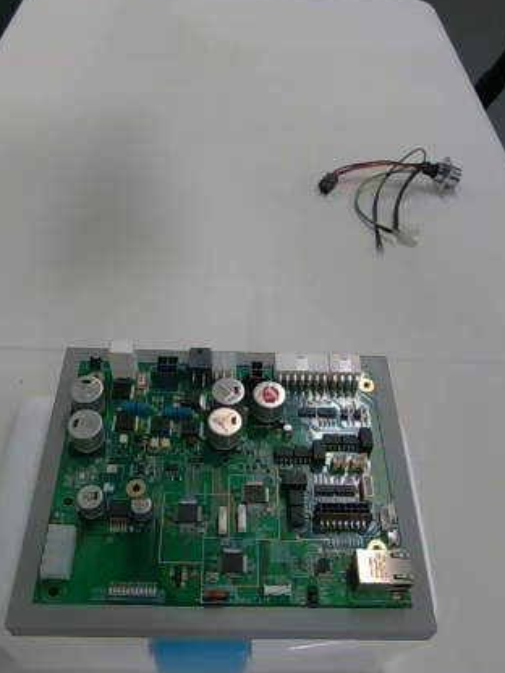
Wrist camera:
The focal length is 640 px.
**Please report the distance between the lens and the surface at (504,217). A rough figure will do. Don't use digits.**
Twenty-nine inches.

**57 inches — is the surface at (441,81) closer than that to the camera? (Y/N)**
Y.

**Which sits further from the lens, the surface at (38,615) or the surface at (251,148)?**
The surface at (251,148).

